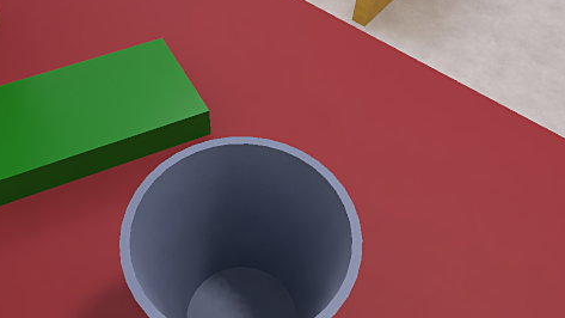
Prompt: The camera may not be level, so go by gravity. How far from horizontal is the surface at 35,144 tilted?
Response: 13°.

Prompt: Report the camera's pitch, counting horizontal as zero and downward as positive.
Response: 55°.

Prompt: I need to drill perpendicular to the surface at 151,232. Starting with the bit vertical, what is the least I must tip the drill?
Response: 81°.

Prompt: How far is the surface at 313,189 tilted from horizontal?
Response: 82°.

